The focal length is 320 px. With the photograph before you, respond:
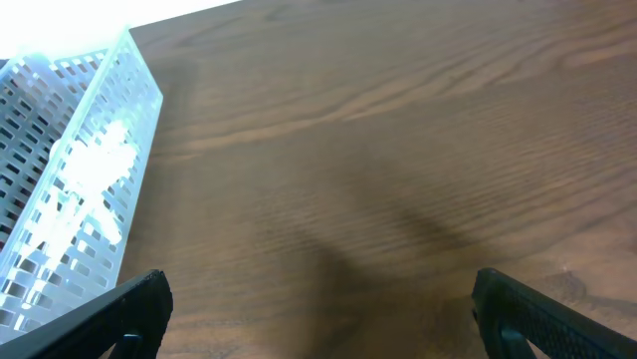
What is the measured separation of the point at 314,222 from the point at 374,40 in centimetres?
25.9

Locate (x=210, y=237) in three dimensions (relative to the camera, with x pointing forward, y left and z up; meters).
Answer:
(0.256, 0.083, -0.047)

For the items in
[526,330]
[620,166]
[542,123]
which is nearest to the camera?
[526,330]

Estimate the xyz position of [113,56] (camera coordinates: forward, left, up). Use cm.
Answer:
(28.5, 18.0, 10.8)

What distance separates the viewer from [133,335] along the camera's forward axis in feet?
0.269

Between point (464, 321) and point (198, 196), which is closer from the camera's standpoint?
point (464, 321)

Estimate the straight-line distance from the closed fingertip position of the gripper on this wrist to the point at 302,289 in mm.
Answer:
131

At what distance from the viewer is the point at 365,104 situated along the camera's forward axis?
0.323 meters

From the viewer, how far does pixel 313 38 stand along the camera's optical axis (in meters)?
0.420

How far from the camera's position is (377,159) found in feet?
0.911

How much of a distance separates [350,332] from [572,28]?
1.283 feet

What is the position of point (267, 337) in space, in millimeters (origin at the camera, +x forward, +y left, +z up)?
(203, 31, -101)

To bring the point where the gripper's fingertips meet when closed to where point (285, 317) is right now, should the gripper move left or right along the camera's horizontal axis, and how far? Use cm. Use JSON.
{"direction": "left", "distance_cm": 2.0}

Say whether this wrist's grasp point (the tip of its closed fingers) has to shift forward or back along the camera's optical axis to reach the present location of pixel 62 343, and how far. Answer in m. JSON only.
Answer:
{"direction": "back", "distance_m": 0.037}

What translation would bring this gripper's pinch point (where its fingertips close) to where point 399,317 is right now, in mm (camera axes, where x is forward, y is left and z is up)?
(103, -52, -51)

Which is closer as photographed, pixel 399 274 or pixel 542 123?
pixel 399 274

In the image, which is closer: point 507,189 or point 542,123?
point 507,189

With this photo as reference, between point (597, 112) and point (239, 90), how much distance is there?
34.6cm

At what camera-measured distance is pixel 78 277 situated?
205mm

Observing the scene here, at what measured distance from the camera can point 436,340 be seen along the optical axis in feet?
0.615

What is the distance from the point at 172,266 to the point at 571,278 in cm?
27.1

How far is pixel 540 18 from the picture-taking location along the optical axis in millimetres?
366

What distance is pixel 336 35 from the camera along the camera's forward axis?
414 millimetres

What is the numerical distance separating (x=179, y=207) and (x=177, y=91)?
0.182 metres

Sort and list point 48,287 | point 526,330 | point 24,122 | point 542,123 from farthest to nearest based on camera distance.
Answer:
point 24,122, point 542,123, point 48,287, point 526,330

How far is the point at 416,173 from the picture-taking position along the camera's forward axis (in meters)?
0.262

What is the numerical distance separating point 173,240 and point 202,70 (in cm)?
24.7
